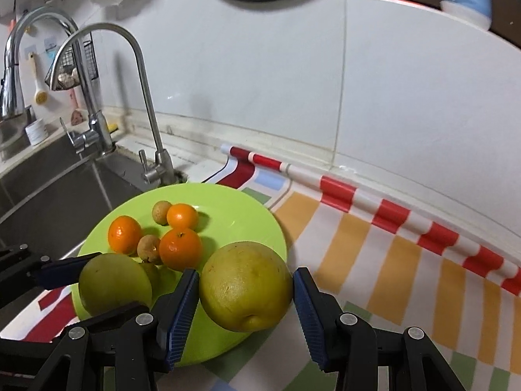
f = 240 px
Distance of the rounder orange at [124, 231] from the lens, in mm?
Measured from the camera, the rounder orange at [124, 231] is 215 millimetres away.
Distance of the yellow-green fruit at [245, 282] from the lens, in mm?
Measured from the camera, the yellow-green fruit at [245, 282] is 103 millimetres away.
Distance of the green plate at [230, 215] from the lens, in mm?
Measured from the camera, the green plate at [230, 215] is 265 millimetres away.
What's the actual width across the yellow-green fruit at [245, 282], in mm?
The real-world width of the yellow-green fruit at [245, 282] is close to 45 millimetres.
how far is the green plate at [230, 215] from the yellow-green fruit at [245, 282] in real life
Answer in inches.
In the real scene, the yellow-green fruit at [245, 282] and the green plate at [230, 215] are separated by 6.5 inches, point to point.
